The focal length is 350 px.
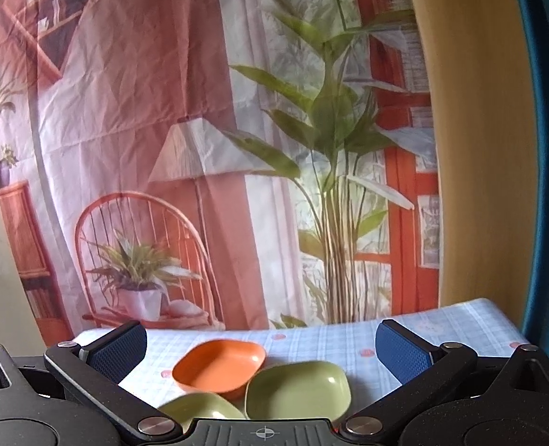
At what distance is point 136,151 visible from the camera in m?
0.761

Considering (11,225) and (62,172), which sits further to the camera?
(11,225)

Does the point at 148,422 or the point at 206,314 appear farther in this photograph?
the point at 206,314

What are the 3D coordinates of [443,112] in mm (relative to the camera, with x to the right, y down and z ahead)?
(336, -221, 620)

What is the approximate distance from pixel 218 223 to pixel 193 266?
0.415 feet

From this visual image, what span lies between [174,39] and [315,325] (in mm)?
717

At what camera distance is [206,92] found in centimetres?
69.5

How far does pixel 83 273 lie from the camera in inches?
35.22

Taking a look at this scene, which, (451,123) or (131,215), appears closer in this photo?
(451,123)

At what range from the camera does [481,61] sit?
574mm

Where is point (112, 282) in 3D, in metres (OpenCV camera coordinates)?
(-0.434, 0.156, 0.871)

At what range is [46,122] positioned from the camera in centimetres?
79.9

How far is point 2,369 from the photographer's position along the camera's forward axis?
6.3cm

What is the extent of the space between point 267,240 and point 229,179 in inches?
6.04

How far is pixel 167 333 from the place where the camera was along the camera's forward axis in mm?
748

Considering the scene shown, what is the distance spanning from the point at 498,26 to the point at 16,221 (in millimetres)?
1392

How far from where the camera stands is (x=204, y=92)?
696 millimetres

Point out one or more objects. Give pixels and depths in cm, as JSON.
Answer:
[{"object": "green bowl", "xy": [299, 389], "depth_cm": 49.9}, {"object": "orange bowl", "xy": [221, 365], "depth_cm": 59.1}]
